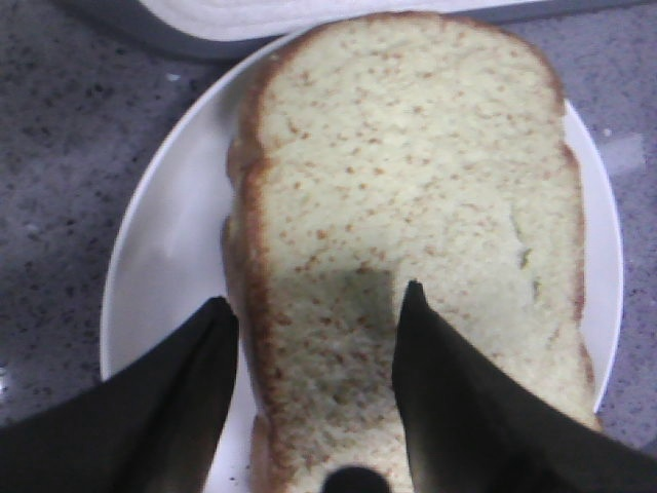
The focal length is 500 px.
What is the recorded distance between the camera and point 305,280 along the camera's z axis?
0.409 ft

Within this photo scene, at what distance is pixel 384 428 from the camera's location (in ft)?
0.44

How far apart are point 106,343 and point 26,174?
0.05 m

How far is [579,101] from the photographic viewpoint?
8.27 inches

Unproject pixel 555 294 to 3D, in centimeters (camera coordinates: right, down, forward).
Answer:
(6.9, 2.1, 15.4)

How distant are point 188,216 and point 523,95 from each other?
4.09 inches

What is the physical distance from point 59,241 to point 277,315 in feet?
0.21

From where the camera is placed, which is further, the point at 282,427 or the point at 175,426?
the point at 282,427

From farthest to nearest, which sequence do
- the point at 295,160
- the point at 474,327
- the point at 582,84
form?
the point at 582,84, the point at 474,327, the point at 295,160

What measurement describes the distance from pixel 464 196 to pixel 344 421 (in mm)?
69

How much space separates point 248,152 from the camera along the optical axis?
0.12m

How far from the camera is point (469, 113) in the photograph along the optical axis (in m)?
0.14

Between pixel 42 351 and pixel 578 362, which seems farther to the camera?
pixel 578 362

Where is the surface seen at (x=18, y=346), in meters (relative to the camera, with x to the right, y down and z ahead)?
(-0.082, 0.033, 0.135)

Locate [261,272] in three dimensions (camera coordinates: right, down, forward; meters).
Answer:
(-0.016, 0.012, 0.121)

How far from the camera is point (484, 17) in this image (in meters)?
0.19

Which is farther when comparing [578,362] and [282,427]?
[578,362]

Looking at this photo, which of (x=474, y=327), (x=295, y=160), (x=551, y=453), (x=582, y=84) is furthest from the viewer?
(x=582, y=84)

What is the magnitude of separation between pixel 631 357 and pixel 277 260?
18.7 centimetres

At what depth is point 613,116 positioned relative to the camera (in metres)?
0.22

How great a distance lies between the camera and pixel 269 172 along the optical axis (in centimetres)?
12.0

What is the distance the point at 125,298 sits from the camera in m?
0.14
